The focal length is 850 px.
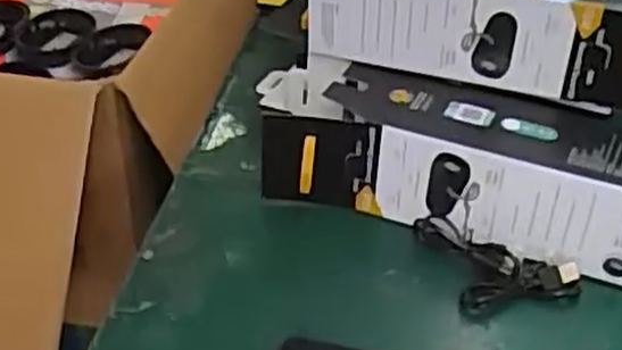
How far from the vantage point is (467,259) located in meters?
0.56

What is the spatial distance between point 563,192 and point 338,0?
8.14 inches

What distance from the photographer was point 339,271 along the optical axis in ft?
1.84

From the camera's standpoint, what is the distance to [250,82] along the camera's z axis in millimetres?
745

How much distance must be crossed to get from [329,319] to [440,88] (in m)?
0.19

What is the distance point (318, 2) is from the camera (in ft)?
2.02

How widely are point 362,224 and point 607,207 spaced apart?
0.17 m

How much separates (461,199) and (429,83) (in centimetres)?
9.1

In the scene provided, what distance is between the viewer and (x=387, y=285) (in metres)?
0.55

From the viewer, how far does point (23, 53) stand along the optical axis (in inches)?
35.24

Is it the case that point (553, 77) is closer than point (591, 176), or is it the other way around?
point (591, 176)

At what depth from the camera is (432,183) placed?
0.57m

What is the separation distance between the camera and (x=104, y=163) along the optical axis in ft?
2.42

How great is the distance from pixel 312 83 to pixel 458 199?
160mm

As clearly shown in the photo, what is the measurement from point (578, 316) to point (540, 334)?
0.04 metres

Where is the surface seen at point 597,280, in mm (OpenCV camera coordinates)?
(190, 70, 561)

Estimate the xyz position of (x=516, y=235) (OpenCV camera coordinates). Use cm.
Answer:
(13.7, 4.1, 56.3)

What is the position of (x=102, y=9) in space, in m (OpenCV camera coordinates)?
(-0.242, -0.191, 0.989)

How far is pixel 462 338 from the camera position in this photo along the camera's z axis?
0.52 m

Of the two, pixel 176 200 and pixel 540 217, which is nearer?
pixel 540 217
